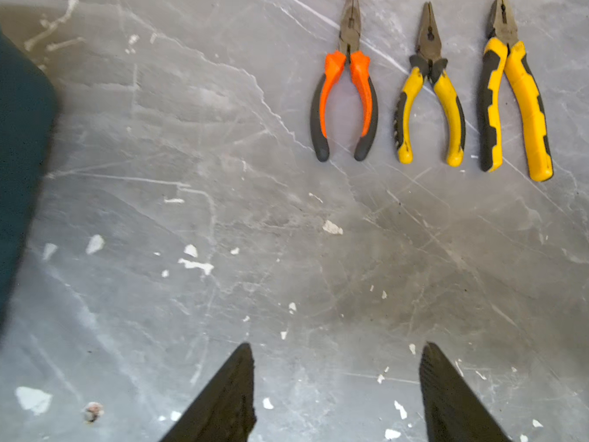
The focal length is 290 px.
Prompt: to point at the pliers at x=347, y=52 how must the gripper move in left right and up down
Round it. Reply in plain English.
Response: I'd say 1cm to the right and 8cm up.

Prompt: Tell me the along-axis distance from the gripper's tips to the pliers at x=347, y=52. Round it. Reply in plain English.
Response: 23cm ahead.

